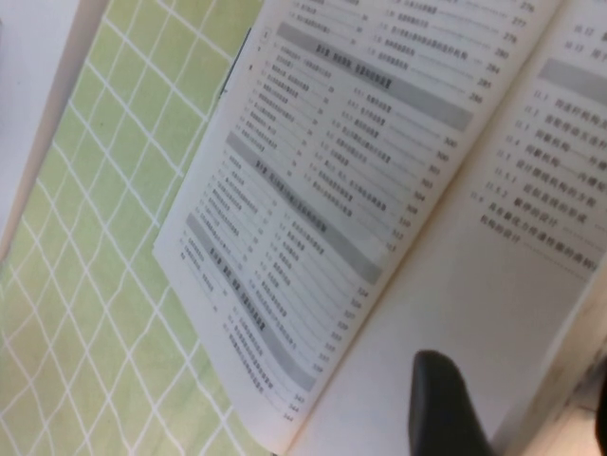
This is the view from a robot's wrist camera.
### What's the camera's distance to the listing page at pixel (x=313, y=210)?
About 26.9 centimetres.

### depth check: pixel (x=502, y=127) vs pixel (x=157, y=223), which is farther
pixel (x=157, y=223)

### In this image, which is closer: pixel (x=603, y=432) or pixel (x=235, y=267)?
Pixel (x=603, y=432) sits closer.

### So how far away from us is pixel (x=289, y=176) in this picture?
It's roughly 28.7 centimetres from the lens.

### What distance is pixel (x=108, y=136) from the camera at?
45.3 centimetres.

